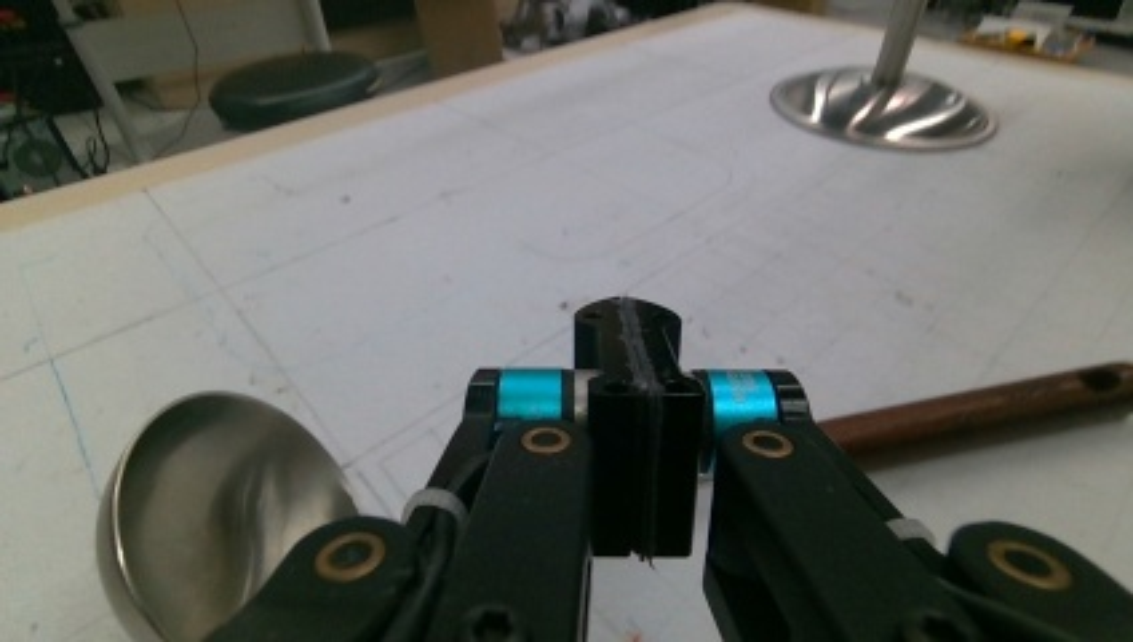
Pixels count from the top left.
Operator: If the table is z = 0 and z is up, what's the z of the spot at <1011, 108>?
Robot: 0.000m
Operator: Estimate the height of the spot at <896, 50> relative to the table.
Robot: 0.039m
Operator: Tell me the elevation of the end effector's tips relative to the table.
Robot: 0.078m
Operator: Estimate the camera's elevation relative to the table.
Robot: 0.159m
